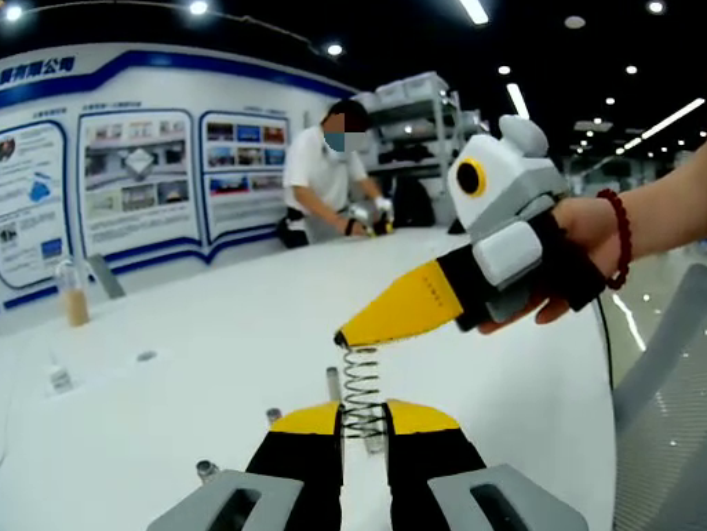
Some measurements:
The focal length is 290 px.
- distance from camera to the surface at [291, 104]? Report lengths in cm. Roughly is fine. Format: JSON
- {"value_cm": 261}
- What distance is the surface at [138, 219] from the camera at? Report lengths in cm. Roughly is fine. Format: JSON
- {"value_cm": 165}
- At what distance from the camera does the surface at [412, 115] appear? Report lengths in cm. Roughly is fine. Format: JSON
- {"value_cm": 248}
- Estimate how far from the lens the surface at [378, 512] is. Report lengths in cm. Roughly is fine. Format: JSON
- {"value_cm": 15}
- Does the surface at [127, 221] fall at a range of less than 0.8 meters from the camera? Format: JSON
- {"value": false}
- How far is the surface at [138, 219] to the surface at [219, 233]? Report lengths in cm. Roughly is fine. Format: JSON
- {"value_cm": 71}
